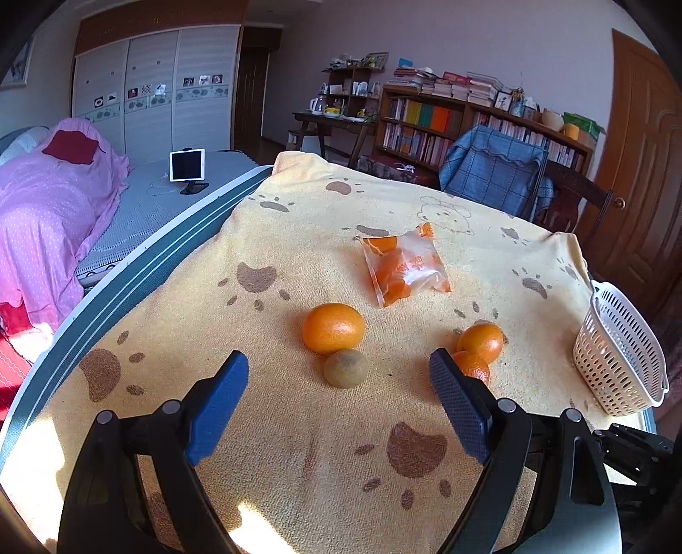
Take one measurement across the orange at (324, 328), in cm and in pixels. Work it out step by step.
Physical size ~ 4.5 cm
Endpoints: (302, 334), (363, 320)
Size in pixels = sqrt((363 - 302)**2 + (334 - 320)**2) = 63 px
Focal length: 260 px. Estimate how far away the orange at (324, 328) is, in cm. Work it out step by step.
Depth = focal length * physical size / size in pixels = 260 * 4.5 / 63 = 18.6 cm
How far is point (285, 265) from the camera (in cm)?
26.2
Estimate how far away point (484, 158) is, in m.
1.137
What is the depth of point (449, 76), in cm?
121.5
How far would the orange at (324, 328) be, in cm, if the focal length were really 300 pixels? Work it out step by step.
Depth = focal length * physical size / size in pixels = 300 * 4.5 / 63 = 21.4 cm
